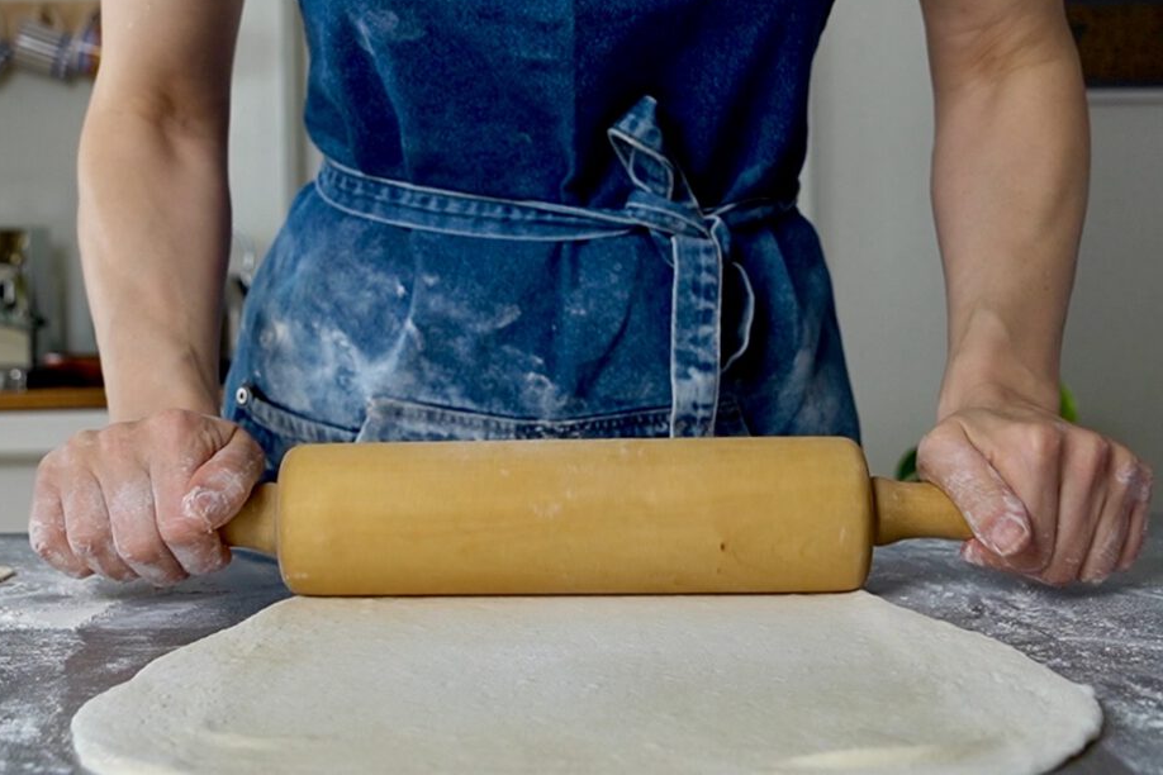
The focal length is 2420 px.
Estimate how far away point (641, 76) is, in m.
1.214
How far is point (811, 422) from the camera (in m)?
1.269
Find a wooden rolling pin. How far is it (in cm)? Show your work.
Position in the image: (582, 516)
Endpoints: (224, 532), (955, 510)
Size in the image = sqrt((955 - 224)^2 + (532 - 510)^2) = 731 px
Physical size ≈ 32.3 cm
Depth = focal length * physical size / size in the image = 2420 * 32.3 / 731 = 106.9 cm
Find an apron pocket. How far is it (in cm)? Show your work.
Position in the image: (499, 428)
Endpoints: (364, 422), (668, 426)
Size in the image = sqrt((668 - 364)^2 + (426 - 422)^2) = 304 px
Physical size ≈ 15.2 cm
Depth = focal length * physical size / size in the image = 2420 * 15.2 / 304 = 121.0 cm
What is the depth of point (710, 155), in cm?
123.5
